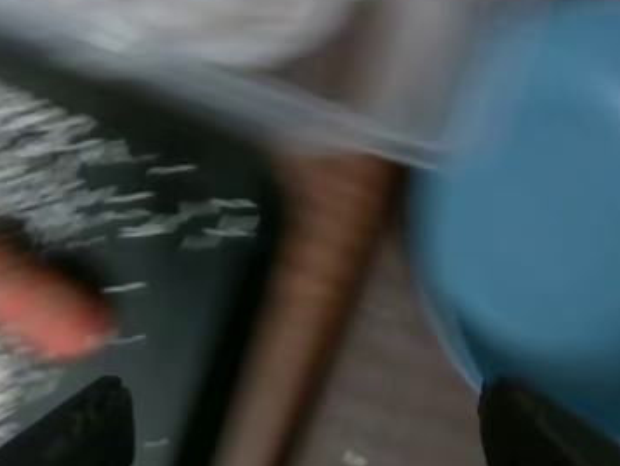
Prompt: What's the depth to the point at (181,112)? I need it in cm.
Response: 23.2cm

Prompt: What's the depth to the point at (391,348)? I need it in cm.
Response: 27.0cm

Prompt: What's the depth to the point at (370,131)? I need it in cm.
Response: 26.3cm

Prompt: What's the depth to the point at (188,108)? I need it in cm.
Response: 23.2cm

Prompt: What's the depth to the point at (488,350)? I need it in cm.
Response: 28.2cm

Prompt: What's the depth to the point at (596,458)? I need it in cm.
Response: 6.6cm

